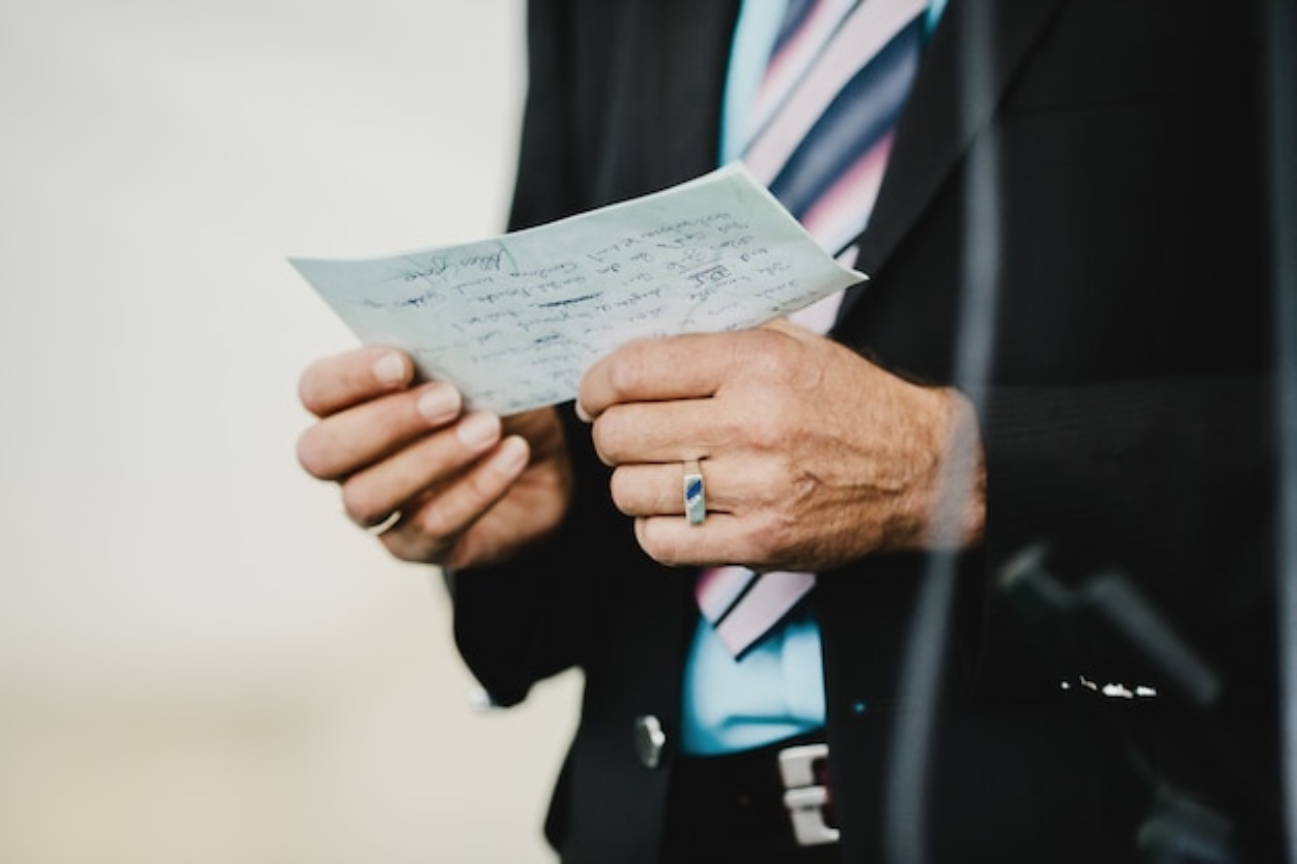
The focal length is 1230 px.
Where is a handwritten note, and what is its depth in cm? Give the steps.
Position in the image: (581, 289)
Edge pixels: (349, 326), (862, 276)
Size in pixels = sqrt((862 - 349)^2 + (326 - 276)^2) = 515 px
Physical size: about 13.5 cm
Distance from the camera = focal length * physical size / size in pixels = 1230 * 13.5 / 515 = 32.2 cm
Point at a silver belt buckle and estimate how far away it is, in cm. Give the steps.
Position in the image: (806, 794)
Edge pixels: (796, 746), (815, 844)
Size in pixels = sqrt((815 - 796)^2 + (844 - 746)^2) = 100 px
Physical size: about 3.4 cm
Distance from the camera = focal length * physical size / size in pixels = 1230 * 3.4 / 100 = 41.8 cm
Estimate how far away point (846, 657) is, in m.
0.37
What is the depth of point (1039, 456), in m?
0.33
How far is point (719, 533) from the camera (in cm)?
33.1
